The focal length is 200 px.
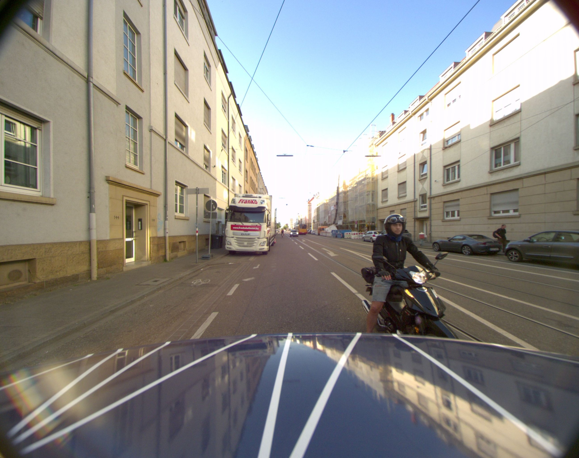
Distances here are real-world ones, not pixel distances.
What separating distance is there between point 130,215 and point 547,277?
15135 mm

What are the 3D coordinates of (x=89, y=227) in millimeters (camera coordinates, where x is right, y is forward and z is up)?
(-5386, 5429, 97)

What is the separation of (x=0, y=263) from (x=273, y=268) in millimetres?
6920

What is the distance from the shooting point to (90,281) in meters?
5.44

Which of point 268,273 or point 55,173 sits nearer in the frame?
point 55,173

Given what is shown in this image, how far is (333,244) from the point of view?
861 inches

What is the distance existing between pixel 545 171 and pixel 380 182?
1956cm

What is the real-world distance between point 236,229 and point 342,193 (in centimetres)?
3546

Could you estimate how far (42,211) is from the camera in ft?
14.6

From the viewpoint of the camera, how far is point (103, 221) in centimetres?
603

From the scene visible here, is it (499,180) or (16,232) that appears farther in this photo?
(499,180)

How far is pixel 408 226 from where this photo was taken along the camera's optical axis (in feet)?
77.9

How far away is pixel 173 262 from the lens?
31.7ft

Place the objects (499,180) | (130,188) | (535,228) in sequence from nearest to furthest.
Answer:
(130,188)
(535,228)
(499,180)

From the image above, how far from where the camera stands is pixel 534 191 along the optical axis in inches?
467

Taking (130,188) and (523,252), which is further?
(523,252)

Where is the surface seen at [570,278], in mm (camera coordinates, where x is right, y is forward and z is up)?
(9466, 6873, -1595)

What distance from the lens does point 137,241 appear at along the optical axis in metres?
7.81

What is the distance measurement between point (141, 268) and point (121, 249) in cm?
121

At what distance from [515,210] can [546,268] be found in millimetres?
6403

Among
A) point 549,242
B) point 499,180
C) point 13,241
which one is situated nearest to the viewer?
point 13,241

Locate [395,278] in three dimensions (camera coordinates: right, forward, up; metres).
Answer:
(1.32, 2.57, -0.59)

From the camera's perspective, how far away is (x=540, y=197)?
1156 cm
